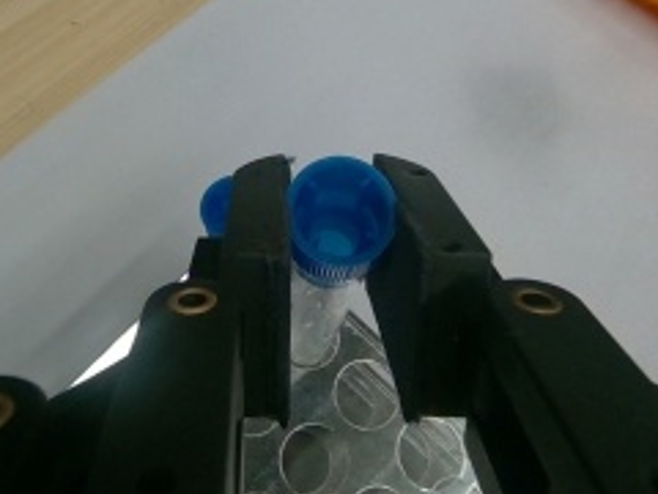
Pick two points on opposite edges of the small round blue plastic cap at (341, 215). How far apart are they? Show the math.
True span ≈ 2.0 cm
Edge pixels: (341, 157), (341, 284)
Span in pixels = 284 - 157 = 127 px
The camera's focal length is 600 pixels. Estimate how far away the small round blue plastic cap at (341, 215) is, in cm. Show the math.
Depth = focal length · true span / span in pixels = 600 · 2.0 / 127 = 9.4 cm
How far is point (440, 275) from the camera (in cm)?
7.6
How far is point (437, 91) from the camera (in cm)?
30.9
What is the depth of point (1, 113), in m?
0.31
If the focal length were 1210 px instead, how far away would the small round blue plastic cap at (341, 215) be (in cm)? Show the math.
Depth = focal length · true span / span in pixels = 1210 · 2.0 / 127 = 19.1 cm
